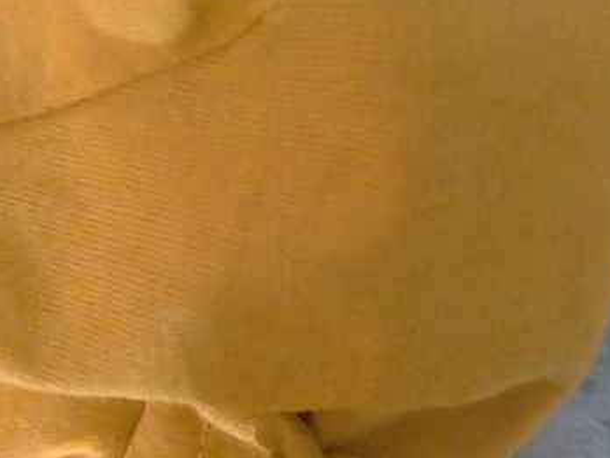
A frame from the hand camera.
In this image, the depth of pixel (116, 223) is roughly 0.09m.
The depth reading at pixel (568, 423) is 0.08m.
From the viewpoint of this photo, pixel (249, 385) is 0.09m away.
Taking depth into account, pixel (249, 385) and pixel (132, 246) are 0.02m apart.
